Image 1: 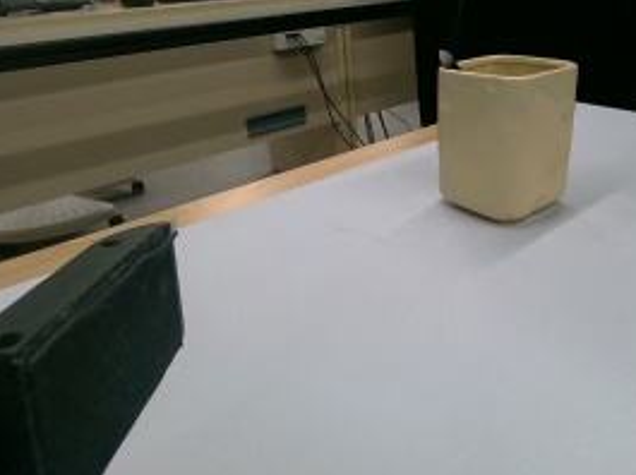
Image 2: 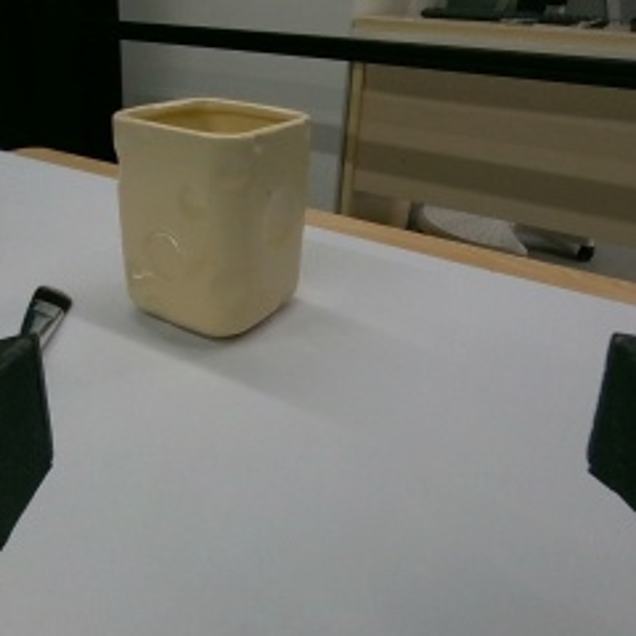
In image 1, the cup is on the right.
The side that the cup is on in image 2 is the left.
